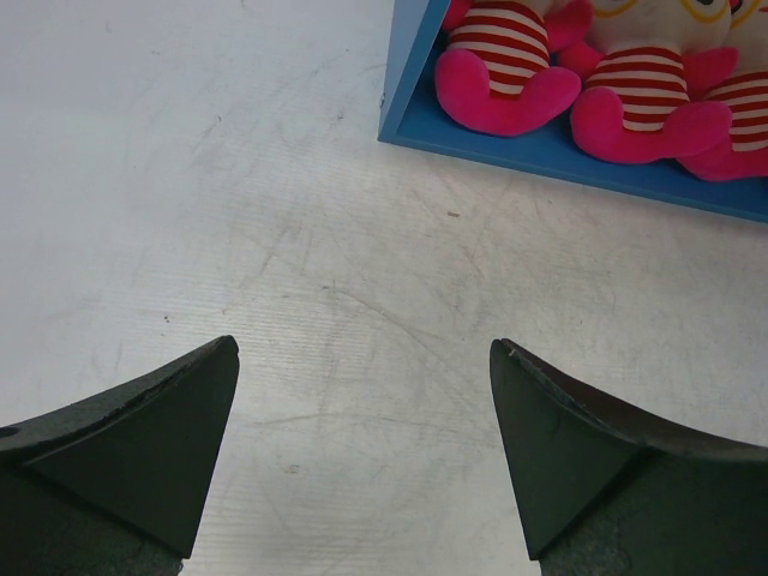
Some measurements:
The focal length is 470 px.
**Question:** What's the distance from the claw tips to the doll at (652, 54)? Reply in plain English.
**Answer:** It measures 364 millimetres.

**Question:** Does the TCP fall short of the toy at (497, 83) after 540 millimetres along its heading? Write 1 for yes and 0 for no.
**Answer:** 0

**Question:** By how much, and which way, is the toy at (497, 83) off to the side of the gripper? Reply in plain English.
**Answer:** From here, 87 millimetres to the right.

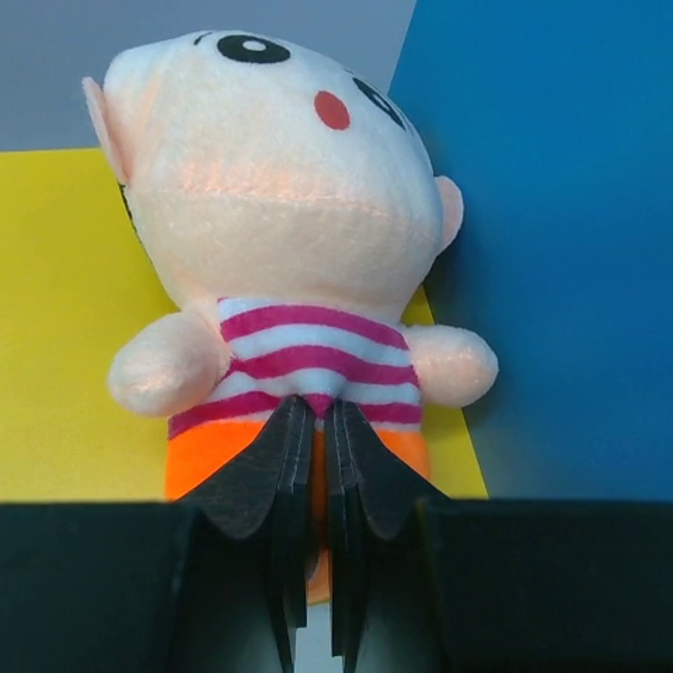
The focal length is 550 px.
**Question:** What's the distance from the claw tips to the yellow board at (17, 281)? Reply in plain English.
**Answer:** It measures 138 millimetres.

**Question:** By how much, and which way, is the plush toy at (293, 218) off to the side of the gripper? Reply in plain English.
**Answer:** From here, 4 millimetres to the left.

